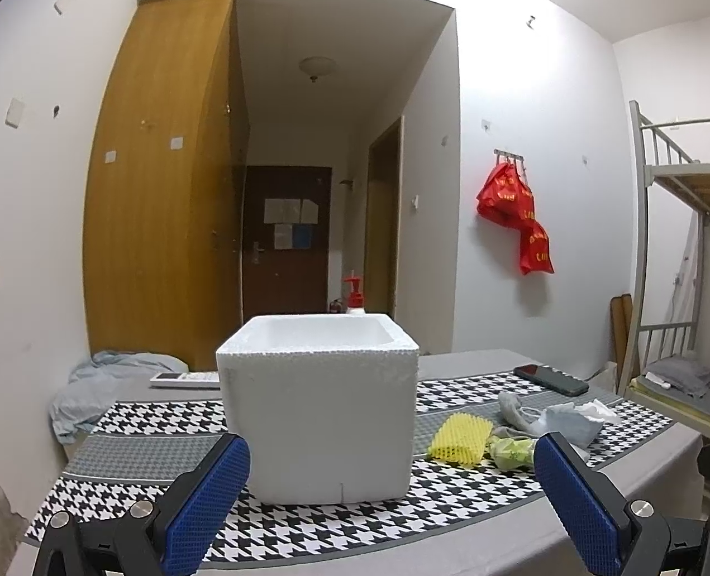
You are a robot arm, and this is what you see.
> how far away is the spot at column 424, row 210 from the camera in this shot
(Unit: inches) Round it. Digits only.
78
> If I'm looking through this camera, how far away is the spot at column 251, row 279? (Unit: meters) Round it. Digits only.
3.97
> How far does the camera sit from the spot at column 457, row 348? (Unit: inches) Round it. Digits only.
66
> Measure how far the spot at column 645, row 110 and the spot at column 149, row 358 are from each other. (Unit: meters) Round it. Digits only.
3.58
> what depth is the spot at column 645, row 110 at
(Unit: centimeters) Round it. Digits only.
167
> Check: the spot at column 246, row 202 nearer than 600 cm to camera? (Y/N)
Y
